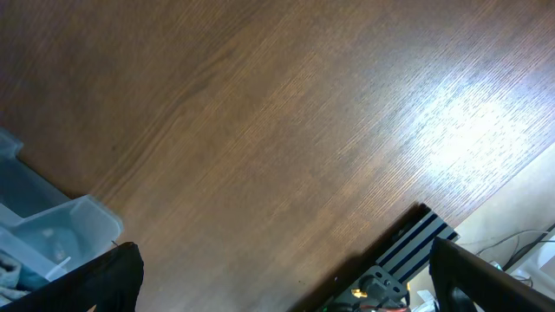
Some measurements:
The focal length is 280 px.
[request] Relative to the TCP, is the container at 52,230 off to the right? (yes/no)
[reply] No.
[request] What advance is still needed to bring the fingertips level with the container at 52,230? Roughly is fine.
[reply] 17 cm.
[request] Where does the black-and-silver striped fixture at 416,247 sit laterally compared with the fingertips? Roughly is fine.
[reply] 19 cm to the right.
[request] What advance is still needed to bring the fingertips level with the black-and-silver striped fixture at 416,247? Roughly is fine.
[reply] 22 cm.
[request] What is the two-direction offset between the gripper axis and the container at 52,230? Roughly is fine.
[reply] 24 cm to the left, then 13 cm down.
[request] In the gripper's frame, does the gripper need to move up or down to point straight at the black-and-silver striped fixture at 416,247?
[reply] Down.
